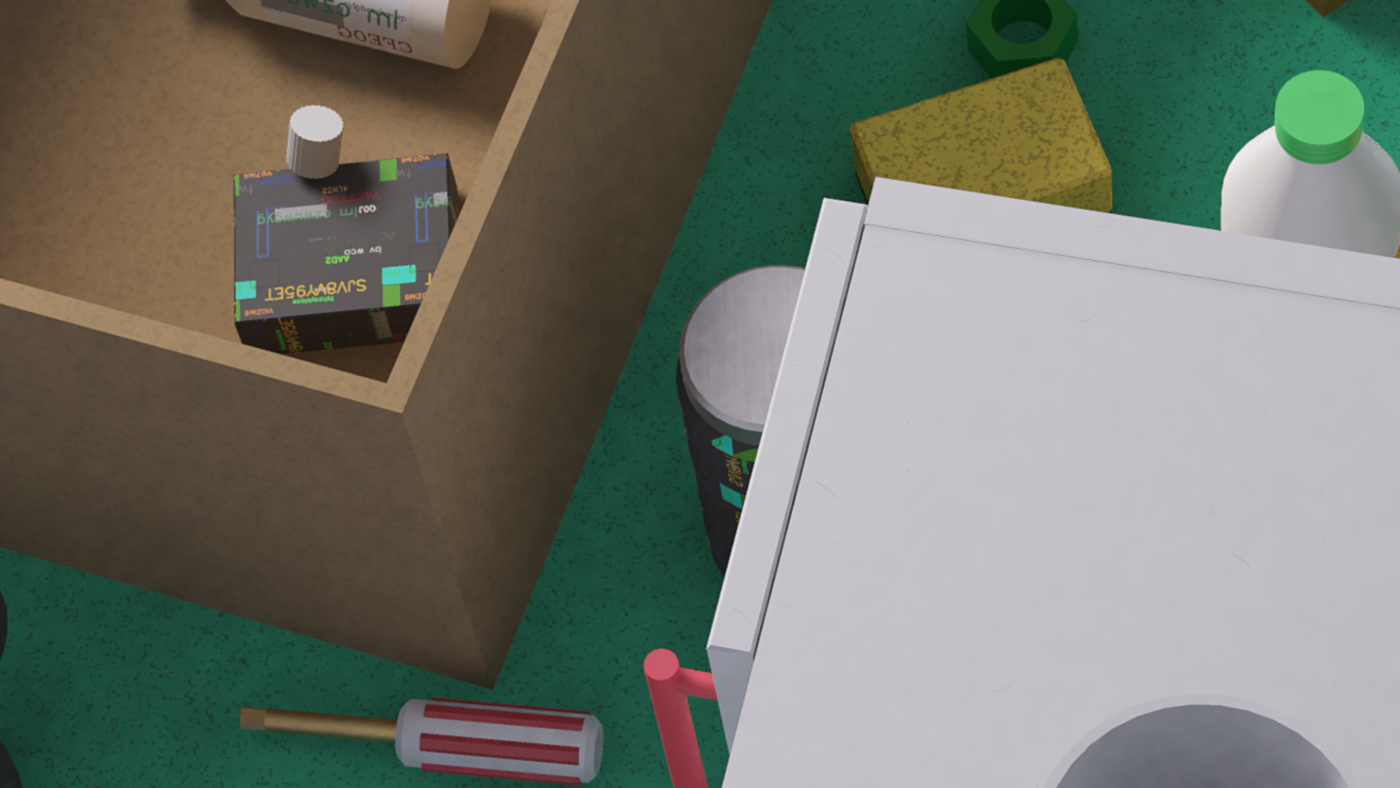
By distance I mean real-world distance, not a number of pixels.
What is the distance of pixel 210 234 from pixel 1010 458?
0.516m

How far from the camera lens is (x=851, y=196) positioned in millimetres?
1647

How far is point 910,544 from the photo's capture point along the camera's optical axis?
123.3 centimetres

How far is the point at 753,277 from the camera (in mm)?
1464

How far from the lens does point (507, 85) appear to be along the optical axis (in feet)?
5.524

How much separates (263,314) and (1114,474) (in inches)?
18.78

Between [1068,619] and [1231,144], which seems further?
[1231,144]

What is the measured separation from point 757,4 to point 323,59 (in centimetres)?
18.0

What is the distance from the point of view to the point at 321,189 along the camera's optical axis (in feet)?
5.364

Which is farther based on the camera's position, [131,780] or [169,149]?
[169,149]

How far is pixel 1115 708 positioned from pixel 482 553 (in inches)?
14.13

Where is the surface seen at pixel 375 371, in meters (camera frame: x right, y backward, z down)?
(-0.127, -1.625, -0.009)

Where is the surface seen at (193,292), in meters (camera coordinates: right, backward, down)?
(-0.202, -1.651, -0.040)

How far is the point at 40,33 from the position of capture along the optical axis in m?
1.718

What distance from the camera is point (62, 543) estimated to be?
158.0 centimetres

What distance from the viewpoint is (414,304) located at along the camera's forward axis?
160.6 centimetres

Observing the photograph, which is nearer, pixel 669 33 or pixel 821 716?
pixel 821 716
